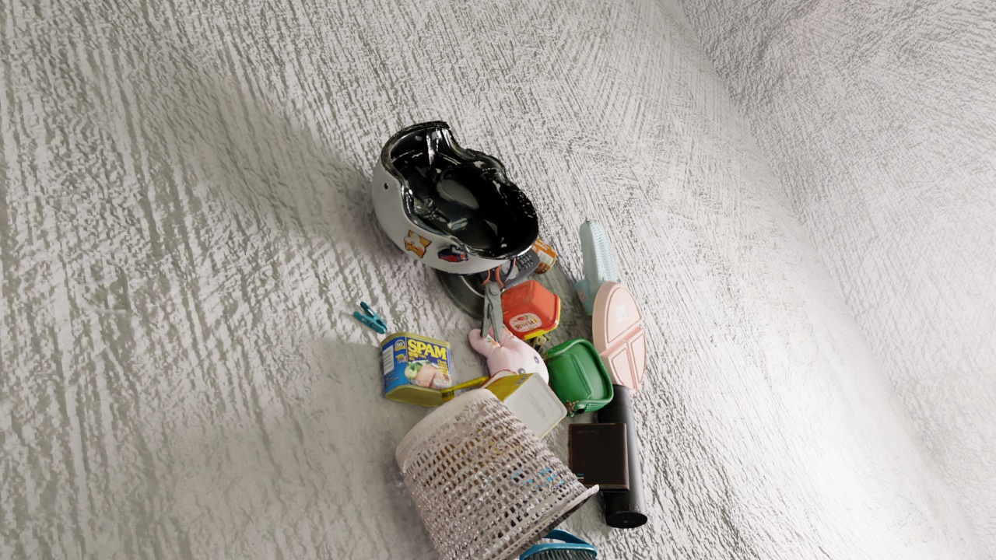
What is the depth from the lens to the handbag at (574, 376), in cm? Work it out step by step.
Edge pixels: (562, 342), (595, 410)
Real span across the line of sight ≈ 13.1 cm
Apparent span = √((595 - 562)² + (410 - 342)²) = 76 px
Focal length ≈ 710 px
Depth = focal length · real span / apparent span = 710 · 13.1 / 76 = 122.4 cm
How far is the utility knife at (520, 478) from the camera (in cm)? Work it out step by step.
Edge pixels: (475, 477), (564, 477)
Real span across the line of sight ≈ 13.4 cm
Apparent span = 564 - 475 = 89 px
Depth = focal length · real span / apparent span = 710 · 13.4 / 89 = 106.9 cm
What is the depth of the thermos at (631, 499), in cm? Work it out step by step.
Edge pixels: (614, 385), (632, 527)
Real span across the line of sight ≈ 24.8 cm
Apparent span = √((632 - 614)² + (527 - 385)²) = 143 px
Depth = focal length · real span / apparent span = 710 · 24.8 / 143 = 123.1 cm
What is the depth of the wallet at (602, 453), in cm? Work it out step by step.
Edge pixels: (601, 423), (601, 490)
Real span across the line of sight ≈ 11.1 cm
Apparent span = 490 - 423 = 67 px
Depth = focal length · real span / apparent span = 710 · 11.1 / 67 = 117.6 cm
